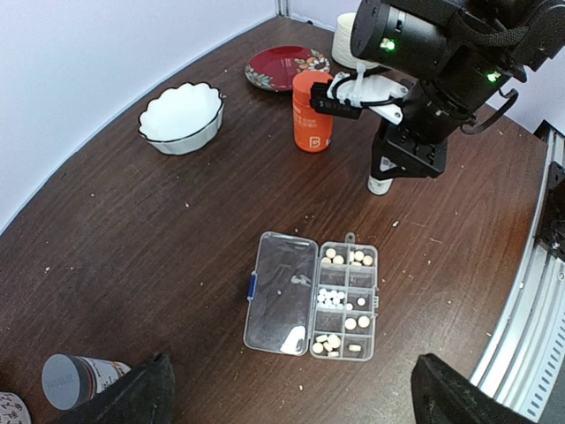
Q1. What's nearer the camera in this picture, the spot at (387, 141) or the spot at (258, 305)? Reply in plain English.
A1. The spot at (387, 141) is the nearer one.

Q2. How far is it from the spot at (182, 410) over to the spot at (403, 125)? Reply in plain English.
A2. ~36.8cm

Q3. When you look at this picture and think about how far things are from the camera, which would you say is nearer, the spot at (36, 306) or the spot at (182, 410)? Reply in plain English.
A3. The spot at (182, 410), it seems.

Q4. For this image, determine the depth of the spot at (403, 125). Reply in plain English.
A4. That's 25.4cm.

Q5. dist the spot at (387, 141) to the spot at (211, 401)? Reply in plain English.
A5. Roughly 31.3cm.

